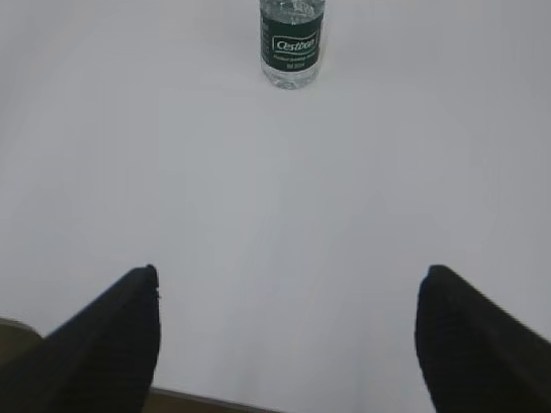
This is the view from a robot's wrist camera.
the spot at (29, 149) observed depth: 0.446 m
the spot at (44, 261) observed depth: 0.389 m
the spot at (177, 155) observed depth: 0.443 m
the spot at (73, 159) observed depth: 0.442 m
the spot at (425, 98) observed depth: 0.479 m
the spot at (86, 131) observed depth: 0.458 m
